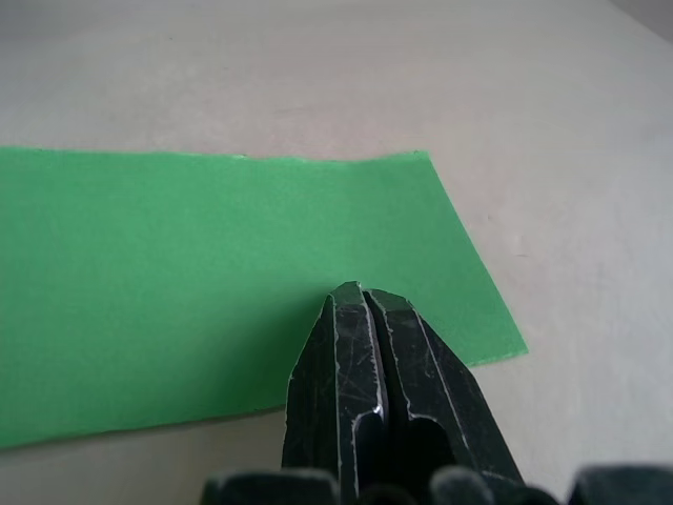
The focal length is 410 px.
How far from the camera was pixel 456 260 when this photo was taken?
11.9cm

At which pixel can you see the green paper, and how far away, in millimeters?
[199, 253], 107 millimeters

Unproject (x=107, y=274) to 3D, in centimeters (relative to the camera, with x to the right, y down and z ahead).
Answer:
(-5.5, 0.6, 9.8)

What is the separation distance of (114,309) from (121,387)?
0.062ft

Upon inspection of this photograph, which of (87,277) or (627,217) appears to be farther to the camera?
(627,217)

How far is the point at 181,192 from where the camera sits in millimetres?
114

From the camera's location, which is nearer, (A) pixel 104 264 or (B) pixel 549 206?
(A) pixel 104 264

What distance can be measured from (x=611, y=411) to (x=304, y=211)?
94 millimetres

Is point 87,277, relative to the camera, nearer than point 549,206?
Yes

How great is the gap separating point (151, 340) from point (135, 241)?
27 millimetres

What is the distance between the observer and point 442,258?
0.12 metres

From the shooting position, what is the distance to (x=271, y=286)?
105 mm

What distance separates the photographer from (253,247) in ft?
0.37

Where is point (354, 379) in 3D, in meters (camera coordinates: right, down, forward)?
(0.003, 0.019, 0.061)

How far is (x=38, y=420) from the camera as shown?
7.9 centimetres

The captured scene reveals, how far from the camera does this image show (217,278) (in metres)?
0.10

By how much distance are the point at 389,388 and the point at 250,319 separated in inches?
1.83

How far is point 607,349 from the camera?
0.358ft
